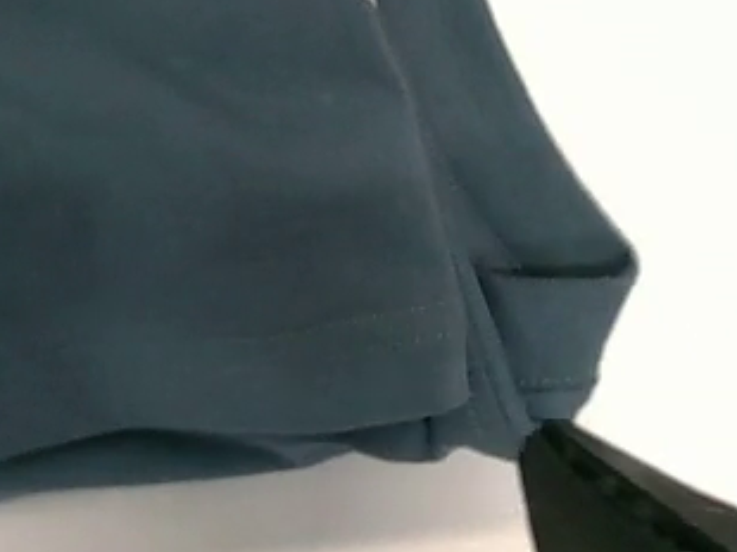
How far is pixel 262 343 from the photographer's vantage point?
213 millimetres

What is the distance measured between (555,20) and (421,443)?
9.9 cm

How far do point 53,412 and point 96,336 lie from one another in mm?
23

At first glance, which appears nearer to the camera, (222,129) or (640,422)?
(222,129)

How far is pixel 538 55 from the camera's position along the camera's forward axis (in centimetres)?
20.1

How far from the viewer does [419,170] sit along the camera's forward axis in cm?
20.3

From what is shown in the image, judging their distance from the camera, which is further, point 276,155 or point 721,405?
point 721,405

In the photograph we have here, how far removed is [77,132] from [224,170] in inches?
1.27

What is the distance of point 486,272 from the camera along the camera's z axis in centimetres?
21.1

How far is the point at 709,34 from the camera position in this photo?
203 millimetres

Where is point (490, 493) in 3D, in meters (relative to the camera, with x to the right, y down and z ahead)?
(0.030, 0.054, 0.235)

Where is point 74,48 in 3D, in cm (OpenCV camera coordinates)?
(-6.0, -4.7, 18.7)

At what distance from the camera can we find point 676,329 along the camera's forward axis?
0.22m

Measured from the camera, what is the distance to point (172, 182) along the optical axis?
0.651ft

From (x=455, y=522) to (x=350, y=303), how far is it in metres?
0.07

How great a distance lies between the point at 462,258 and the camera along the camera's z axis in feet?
0.69

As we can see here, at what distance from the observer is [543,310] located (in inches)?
8.47

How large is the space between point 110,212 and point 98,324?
2.7cm

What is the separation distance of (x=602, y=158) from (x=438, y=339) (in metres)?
0.05

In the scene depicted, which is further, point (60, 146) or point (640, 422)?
point (640, 422)

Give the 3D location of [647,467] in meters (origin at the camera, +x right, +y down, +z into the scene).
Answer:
(0.034, 0.024, 0.121)
